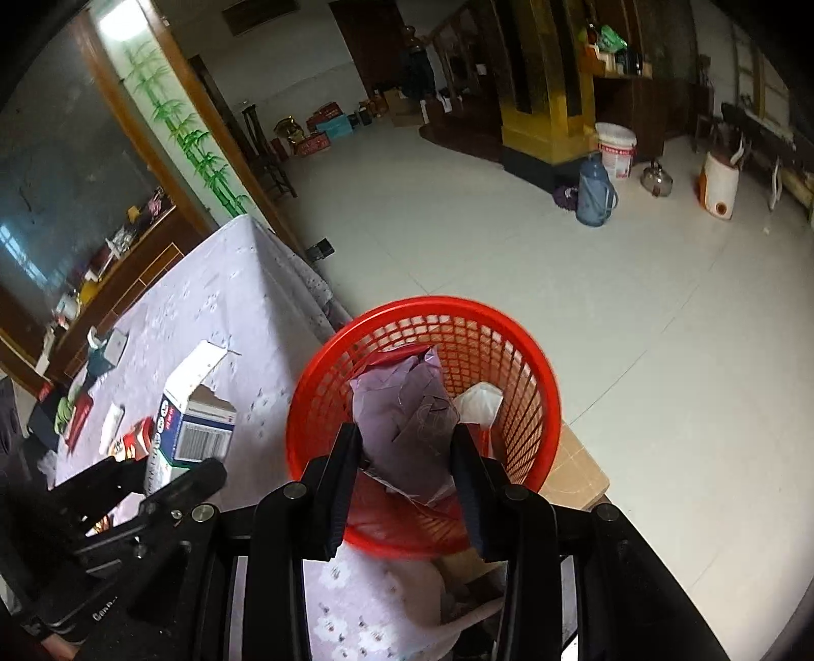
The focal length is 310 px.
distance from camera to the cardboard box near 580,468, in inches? 12.1
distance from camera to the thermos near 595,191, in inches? 44.6
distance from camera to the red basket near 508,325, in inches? 9.1
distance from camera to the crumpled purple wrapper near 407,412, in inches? 4.4
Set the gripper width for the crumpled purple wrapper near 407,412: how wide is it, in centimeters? 3.8
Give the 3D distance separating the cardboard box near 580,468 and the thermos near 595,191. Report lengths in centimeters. 141.1
